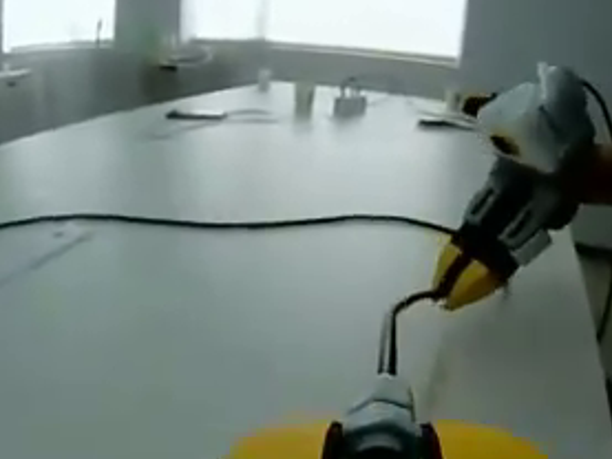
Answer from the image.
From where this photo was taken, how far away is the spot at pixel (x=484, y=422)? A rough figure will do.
0.3 meters
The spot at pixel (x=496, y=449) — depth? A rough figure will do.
0.1 meters
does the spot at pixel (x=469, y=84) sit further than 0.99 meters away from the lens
yes
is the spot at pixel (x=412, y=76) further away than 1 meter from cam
yes
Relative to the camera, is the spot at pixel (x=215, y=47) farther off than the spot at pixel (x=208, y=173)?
yes
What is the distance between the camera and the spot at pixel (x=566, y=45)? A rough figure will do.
1.9 meters
